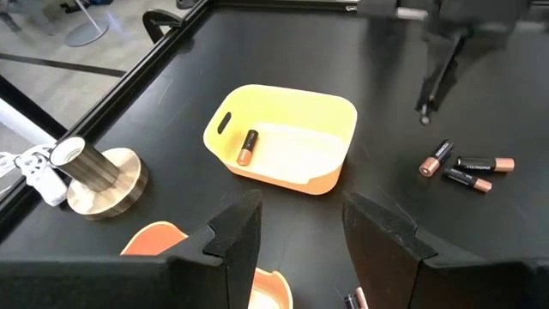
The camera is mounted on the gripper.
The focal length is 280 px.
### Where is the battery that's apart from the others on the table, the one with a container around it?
In the yellow tray

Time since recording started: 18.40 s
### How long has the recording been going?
The recording has been going for 18.40 s.

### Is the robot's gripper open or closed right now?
Open

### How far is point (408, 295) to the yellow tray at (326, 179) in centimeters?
22.2

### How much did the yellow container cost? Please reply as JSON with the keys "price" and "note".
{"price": null, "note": "The photo doesn't show what the container cost."}

